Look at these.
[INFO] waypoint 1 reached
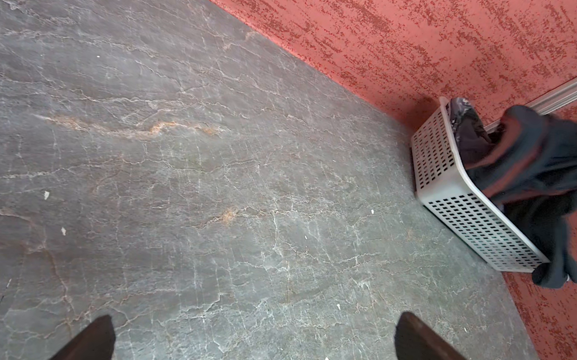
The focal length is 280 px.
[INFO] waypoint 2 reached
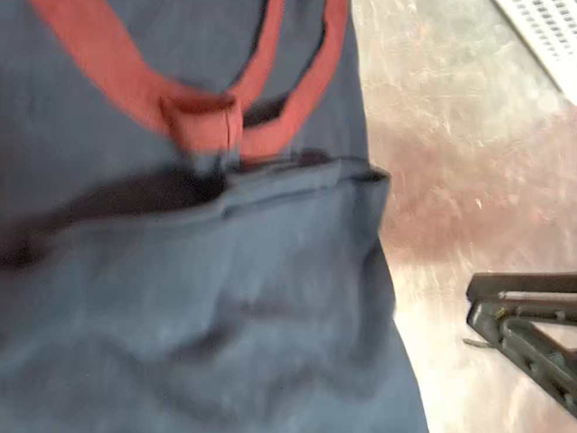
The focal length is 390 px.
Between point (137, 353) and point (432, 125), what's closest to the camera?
Point (137, 353).

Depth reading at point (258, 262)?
217 millimetres.

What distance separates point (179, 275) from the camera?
180 millimetres.

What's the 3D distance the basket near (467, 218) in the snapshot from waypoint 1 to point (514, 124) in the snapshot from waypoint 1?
177 millimetres.

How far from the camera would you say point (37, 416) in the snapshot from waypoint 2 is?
143 millimetres.

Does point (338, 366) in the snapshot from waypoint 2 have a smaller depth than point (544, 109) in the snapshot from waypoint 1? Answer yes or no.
Yes.

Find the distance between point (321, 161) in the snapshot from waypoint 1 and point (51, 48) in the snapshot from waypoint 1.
356 millimetres.

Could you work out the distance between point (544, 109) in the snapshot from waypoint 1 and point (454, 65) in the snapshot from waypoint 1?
309 millimetres.

